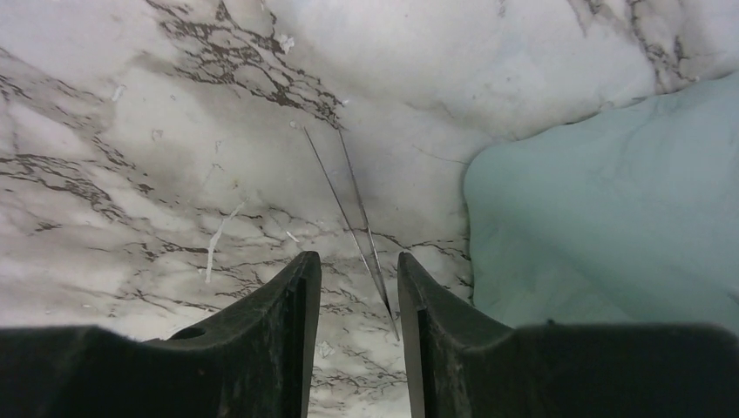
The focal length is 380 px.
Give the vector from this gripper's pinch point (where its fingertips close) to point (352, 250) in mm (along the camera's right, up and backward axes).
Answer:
(-4, 0, -30)

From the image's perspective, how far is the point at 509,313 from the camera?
165 mm

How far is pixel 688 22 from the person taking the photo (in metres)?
0.18

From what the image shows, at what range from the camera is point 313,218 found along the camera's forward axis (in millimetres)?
166

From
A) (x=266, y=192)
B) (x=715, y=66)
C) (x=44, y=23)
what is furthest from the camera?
(x=715, y=66)

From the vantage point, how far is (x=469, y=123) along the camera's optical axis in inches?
6.71

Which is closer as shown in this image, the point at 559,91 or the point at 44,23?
the point at 44,23

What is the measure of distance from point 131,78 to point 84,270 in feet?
0.25

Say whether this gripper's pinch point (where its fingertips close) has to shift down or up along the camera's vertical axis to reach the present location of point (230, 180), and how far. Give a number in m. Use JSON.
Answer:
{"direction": "up", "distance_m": 0.031}

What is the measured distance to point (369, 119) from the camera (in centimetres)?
15.6

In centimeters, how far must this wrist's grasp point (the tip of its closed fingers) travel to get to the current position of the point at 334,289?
4.3

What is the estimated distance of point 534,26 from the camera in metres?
0.16

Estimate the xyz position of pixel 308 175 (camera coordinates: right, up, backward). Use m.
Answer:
(-0.026, 0.015, -0.158)

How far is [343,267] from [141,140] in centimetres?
9.9

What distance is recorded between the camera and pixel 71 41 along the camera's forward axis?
0.383 ft

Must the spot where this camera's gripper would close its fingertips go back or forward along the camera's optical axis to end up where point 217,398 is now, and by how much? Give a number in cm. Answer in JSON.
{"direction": "back", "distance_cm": 9.2}

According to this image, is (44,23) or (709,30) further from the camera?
(709,30)

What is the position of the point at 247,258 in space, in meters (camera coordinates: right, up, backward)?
(-0.054, -0.020, -0.164)

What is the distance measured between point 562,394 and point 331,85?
0.14 m

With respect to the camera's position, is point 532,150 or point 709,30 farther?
point 709,30

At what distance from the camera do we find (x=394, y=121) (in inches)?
6.28

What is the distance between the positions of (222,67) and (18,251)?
100 mm

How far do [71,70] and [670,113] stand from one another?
0.24 m

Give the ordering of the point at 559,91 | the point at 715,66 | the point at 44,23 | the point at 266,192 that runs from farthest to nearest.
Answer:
the point at 715,66 > the point at 559,91 > the point at 266,192 > the point at 44,23

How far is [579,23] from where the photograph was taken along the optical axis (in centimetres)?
16.7

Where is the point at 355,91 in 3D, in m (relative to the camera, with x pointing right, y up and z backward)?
(-0.007, 0.047, -0.150)

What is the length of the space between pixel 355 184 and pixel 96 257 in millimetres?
106
